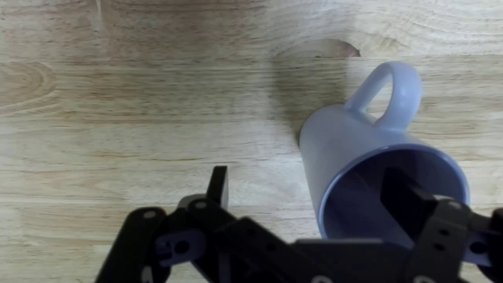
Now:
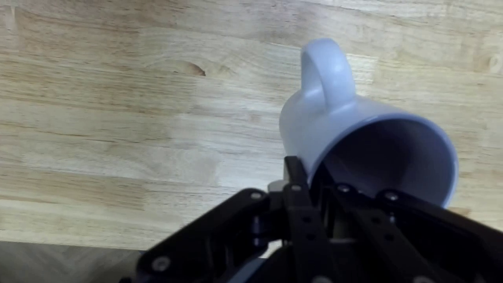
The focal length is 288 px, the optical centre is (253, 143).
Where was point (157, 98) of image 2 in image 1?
[291, 97]
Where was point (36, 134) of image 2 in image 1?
[139, 163]
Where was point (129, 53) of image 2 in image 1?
[253, 39]
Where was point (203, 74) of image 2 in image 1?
[357, 55]
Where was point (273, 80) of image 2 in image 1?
[461, 48]
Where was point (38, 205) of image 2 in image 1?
hidden
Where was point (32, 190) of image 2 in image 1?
hidden
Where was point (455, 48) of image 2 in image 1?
out of view
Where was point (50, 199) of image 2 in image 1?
hidden
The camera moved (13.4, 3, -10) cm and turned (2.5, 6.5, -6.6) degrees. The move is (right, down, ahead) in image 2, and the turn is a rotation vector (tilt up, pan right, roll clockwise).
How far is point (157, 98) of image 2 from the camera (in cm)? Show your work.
In image 1: (291, 97)
Lens distortion: small
Corrected for the turn = (291, 97) rotated by (-2.5, -6.5, 6.6) degrees = (262, 113)
Parallax in x = 262 - 157 = 105 px
Pixels from centre = 262 - 253 = 9 px
Depth = (focal length × move right - pixels from centre × move ahead) / parallax = (288 × 13.4 - 9 × (-10)) / 105 = (3859.2 - (-90)) / 105 = 3949.2 / 105 = 37.6 cm
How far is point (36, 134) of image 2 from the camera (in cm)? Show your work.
In image 1: (139, 163)
Lens distortion: small
Corrected for the turn = (139, 163) rotated by (-2.5, -6.5, 6.6) degrees = (96, 161)
Parallax in x = 96 - 36 = 60 px
Pixels from centre = 96 - 253 = -157 px
Depth = (focal length × move right - pixels from centre × move ahead) / parallax = (288 × 13.4 - (-157) × (-10)) / 60 = (3859.2 - 1570) / 60 = 2289.2 / 60 = 38.2 cm
